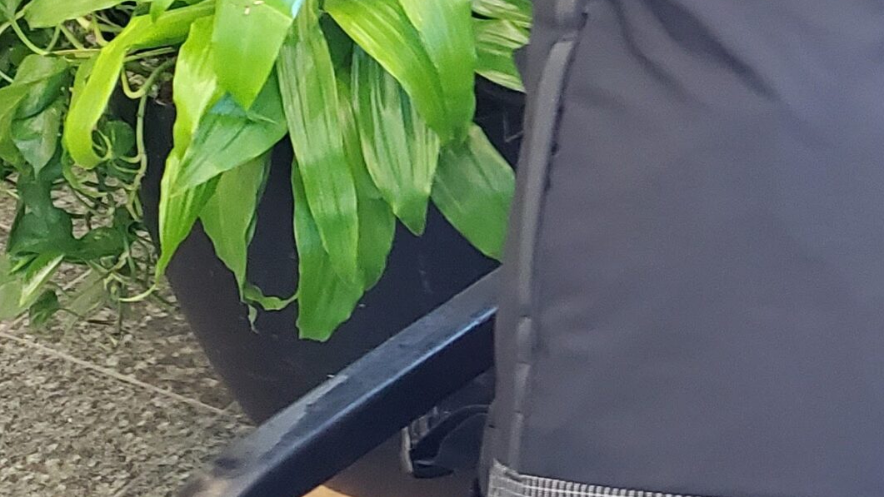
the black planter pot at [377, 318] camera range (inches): 71.1
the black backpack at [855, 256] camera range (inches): 50.4
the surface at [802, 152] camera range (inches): 50.6
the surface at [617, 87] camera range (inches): 52.3
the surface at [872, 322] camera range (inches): 50.3
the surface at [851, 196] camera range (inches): 50.5
